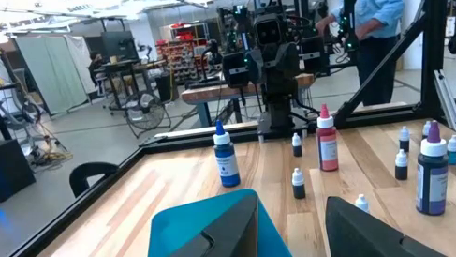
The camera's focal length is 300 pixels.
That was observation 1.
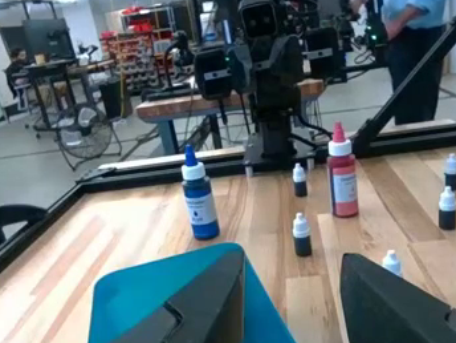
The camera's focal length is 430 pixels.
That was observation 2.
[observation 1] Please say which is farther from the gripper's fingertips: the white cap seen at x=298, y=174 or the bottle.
white cap
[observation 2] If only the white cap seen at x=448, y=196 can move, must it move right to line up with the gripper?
Nope.
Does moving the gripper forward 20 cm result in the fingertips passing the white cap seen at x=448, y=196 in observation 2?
Nope.
